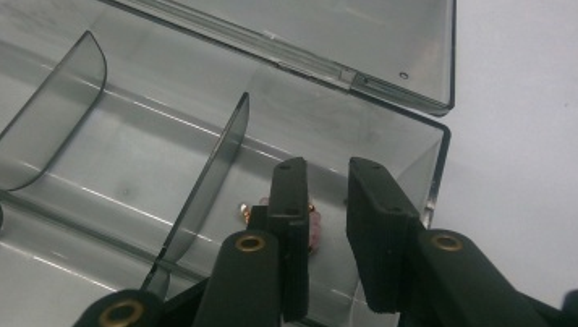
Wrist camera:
depth of the organiser box near (107,172): 12.6 centimetres
the spot at pixel (460,216) camera distance: 13.6 centimetres
line length the organiser box near (107,172) to the spot at pixel (505,220): 15.3 centimetres
depth at the spot at pixel (505,220): 13.8 centimetres
depth reading for the spot at pixel (264,190): 13.1 centimetres
